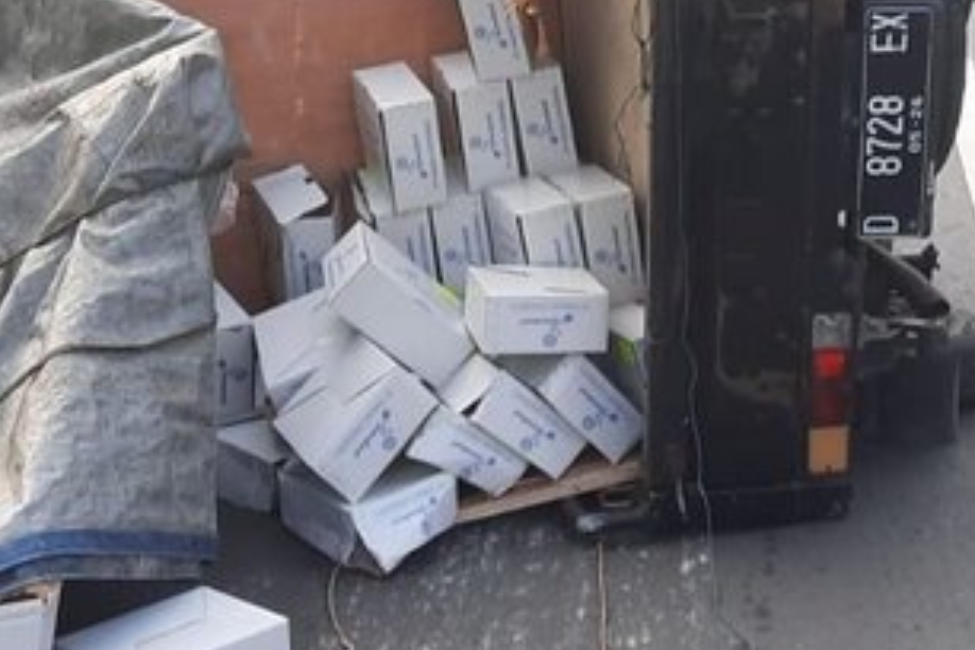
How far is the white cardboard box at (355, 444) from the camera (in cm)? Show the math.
Opposite edges: (399, 368), (309, 470)
Physical size ~ 30.3 cm
Apparent size = sqrt((399 - 309)**2 + (470 - 368)**2) = 136 px
Focal length ~ 1950 px
Distance from the camera = focal length * physical size / apparent size = 1950 * 30.3 / 136 = 434.4 cm
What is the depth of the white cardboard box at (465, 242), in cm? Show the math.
Opposite edges: (449, 194), (462, 293)
Physical size ~ 24.6 cm
Apparent size = sqrt((462 - 449)**2 + (293 - 194)**2) = 100 px
Distance from the camera = focal length * physical size / apparent size = 1950 * 24.6 / 100 = 479.7 cm
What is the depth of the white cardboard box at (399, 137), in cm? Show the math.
Opposite edges: (389, 63), (416, 210)
Physical size ~ 36.8 cm
Apparent size = sqrt((416 - 389)**2 + (210 - 63)**2) = 149 px
Distance from the camera = focal length * physical size / apparent size = 1950 * 36.8 / 149 = 481.6 cm
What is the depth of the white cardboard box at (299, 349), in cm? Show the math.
Opposite edges: (260, 378), (346, 329)
Physical size ~ 23.2 cm
Apparent size = sqrt((346 - 260)**2 + (378 - 329)**2) = 99 px
Distance from the camera = focal length * physical size / apparent size = 1950 * 23.2 / 99 = 457.0 cm
